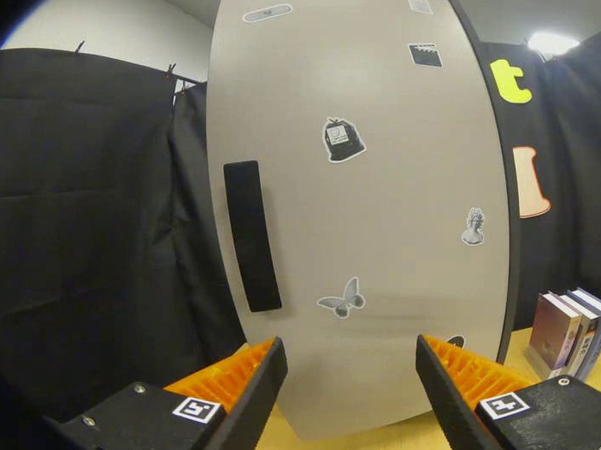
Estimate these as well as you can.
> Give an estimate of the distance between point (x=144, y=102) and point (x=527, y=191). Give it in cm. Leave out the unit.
160.6
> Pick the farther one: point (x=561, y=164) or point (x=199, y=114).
point (x=199, y=114)
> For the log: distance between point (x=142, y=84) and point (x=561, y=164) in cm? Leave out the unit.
182.9
